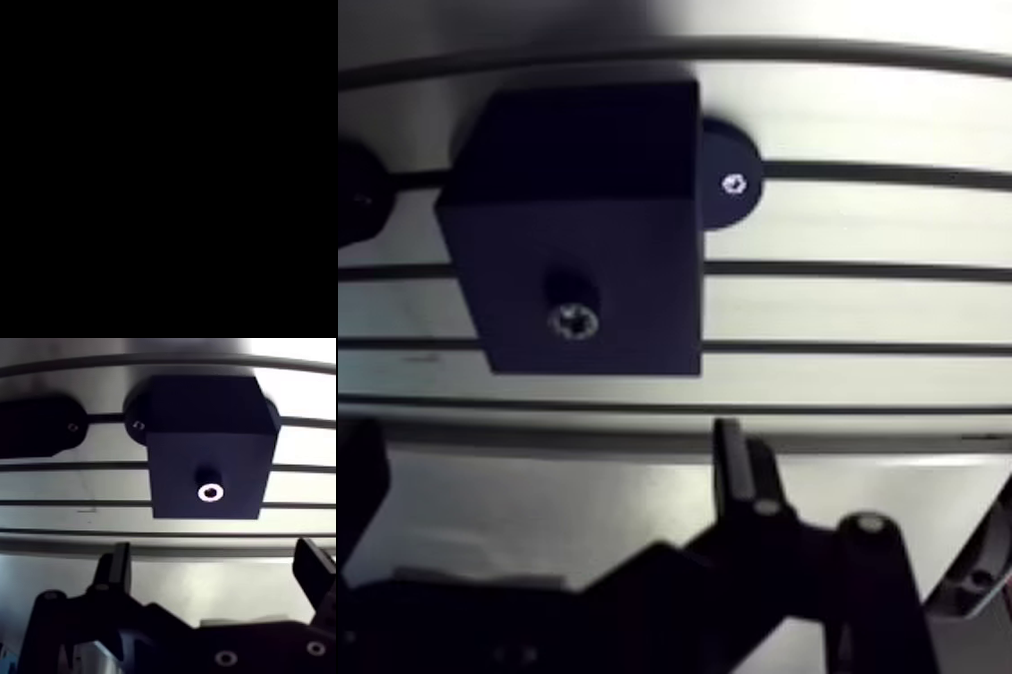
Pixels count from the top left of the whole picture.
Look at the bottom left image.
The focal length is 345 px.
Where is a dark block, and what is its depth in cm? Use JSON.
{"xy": [205, 435], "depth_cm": 18.4}
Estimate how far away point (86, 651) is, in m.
0.63
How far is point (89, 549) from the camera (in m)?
0.40
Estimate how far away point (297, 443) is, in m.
0.27
